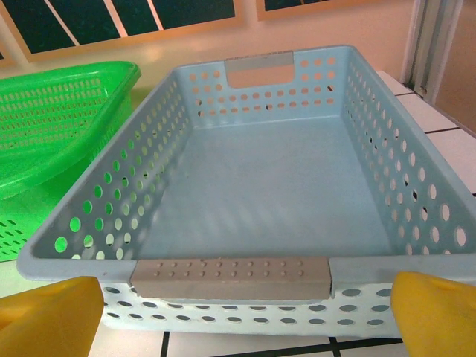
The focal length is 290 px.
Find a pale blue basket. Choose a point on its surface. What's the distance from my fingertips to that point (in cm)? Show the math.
Where the fingertips would meet: pixel (244, 290), depth: about 9.3 cm
Pale blue basket: pixel (313, 165), depth: about 29.0 cm
Forward = object depth - fingertip depth = 29.0 - 9.3 = 19.7 cm
Right of the fingertips: about 7.3 cm
Down from the fingertips: about -5.0 cm
Distance = sqrt(forward^2 + right^2 + down^2) = sqrt(19.7^2 + 7.3^2 + (-5.0)^2) = 21.6 cm
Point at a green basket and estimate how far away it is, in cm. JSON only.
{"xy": [60, 114], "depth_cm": 38.8}
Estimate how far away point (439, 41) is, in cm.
40.7
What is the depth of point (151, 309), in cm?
16.1
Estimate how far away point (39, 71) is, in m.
0.447
